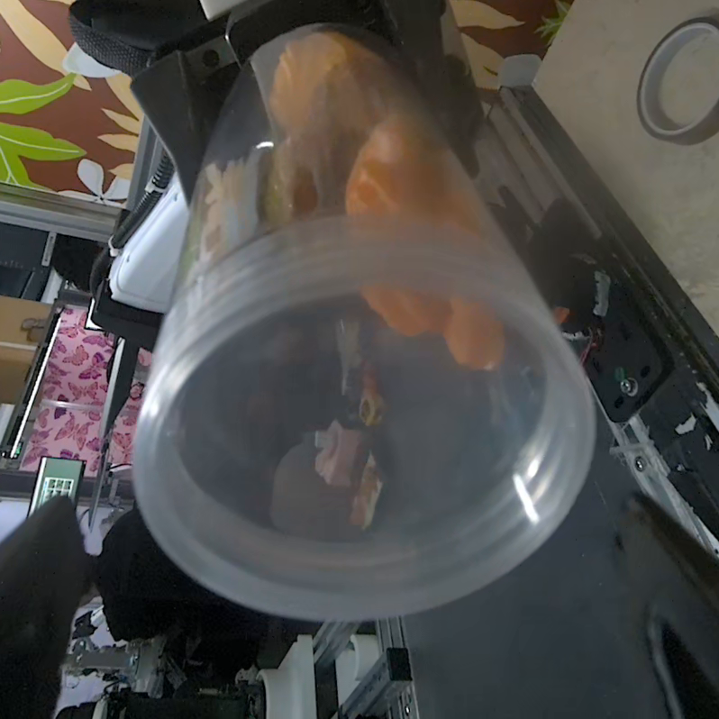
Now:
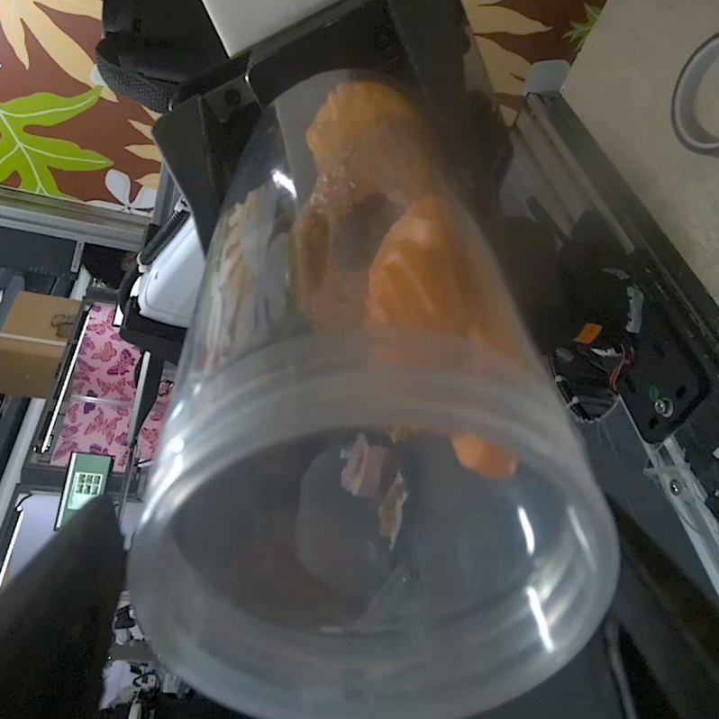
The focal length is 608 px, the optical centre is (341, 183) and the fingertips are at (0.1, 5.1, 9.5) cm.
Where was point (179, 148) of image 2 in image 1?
[159, 99]
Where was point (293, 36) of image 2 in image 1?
out of view
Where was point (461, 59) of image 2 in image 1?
[438, 20]
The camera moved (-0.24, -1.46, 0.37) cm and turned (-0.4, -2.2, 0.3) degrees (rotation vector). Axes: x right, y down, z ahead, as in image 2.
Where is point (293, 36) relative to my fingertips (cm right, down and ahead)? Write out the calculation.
Same point in image 1: out of view, so can't triangulate
Depth ≈ 19.2 cm
Right of the camera ≈ -1.5 cm
Down from the camera ≈ -4.3 cm
Offset = (right, down, depth) - fingertips = (-1.5, -4.3, 19.2) - (0.1, 5.1, 9.5) = (-1.6, -9.4, 9.7) cm
If I closed now, would that point be between the fingertips? no
